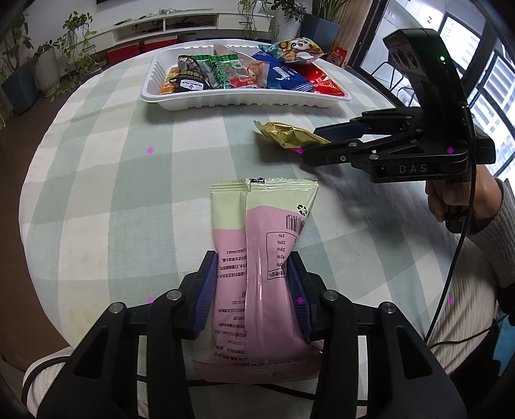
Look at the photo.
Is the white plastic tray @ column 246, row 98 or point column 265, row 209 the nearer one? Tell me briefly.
point column 265, row 209

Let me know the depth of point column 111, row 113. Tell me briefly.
18.4 centimetres.

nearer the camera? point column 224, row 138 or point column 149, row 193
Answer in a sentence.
Point column 149, row 193 is the nearer one.

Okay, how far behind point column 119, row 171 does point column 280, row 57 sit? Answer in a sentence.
It's 8.6 centimetres farther away.

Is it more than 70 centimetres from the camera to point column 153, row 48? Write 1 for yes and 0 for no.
1

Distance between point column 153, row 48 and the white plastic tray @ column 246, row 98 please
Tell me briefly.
Around 218.5 centimetres.

